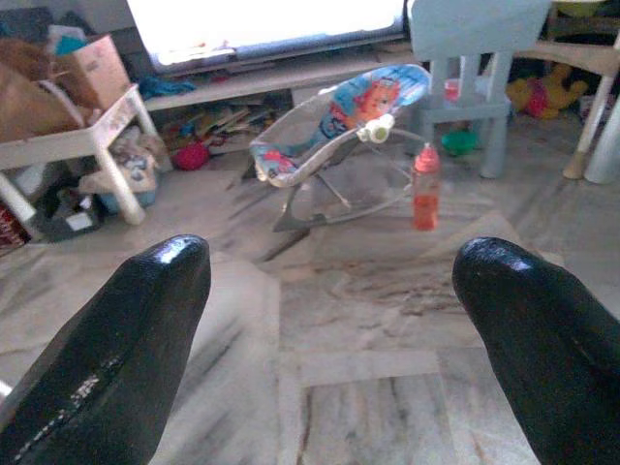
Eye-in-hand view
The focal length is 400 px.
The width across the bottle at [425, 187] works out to 3.0 inches.
